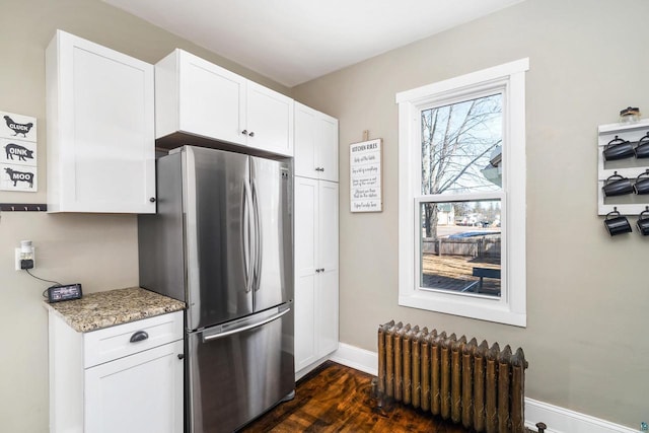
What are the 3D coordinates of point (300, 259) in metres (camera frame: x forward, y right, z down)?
(2.52, -0.20, 0.36)

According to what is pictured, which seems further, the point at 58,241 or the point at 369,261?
the point at 369,261

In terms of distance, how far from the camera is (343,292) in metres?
2.93

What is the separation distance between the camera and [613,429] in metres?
1.75

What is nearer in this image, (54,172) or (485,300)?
(54,172)

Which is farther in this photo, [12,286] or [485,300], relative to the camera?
[485,300]

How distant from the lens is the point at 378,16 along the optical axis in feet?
7.07

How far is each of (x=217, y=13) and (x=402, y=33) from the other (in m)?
1.40

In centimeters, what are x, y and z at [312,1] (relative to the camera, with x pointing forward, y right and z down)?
(199, -8, -143)

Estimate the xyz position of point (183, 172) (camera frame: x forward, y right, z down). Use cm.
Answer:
(171, -81, -25)

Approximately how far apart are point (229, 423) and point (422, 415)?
4.35 ft

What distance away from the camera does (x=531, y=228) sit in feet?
6.54

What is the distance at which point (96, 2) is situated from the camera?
1.95 m

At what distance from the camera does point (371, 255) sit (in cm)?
275

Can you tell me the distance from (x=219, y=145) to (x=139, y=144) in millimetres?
485

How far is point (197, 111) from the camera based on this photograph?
71.4 inches

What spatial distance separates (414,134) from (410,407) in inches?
84.9

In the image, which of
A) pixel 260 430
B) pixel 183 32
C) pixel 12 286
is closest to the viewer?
pixel 12 286

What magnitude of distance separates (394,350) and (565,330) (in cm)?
108

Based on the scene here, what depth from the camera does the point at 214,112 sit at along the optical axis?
6.24ft

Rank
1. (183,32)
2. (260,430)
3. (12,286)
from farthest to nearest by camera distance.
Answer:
(183,32), (260,430), (12,286)

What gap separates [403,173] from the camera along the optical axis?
2557 millimetres

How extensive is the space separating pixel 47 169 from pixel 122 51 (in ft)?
3.13
